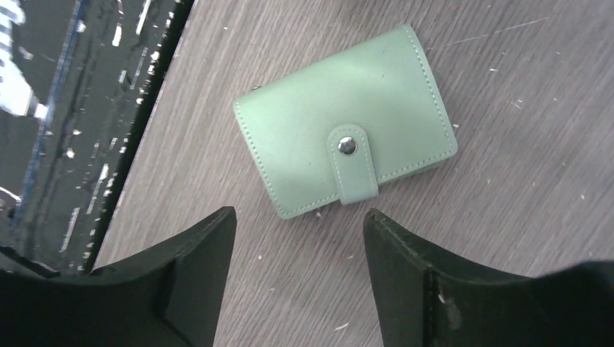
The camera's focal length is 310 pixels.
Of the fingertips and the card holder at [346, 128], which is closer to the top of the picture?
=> The card holder at [346, 128] is closer to the top edge than the fingertips.
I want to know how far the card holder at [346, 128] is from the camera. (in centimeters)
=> Somewhere near 16.5 centimeters.
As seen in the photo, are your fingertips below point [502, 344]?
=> No.
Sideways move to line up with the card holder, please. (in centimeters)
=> My estimate is 2.6 centimeters right.
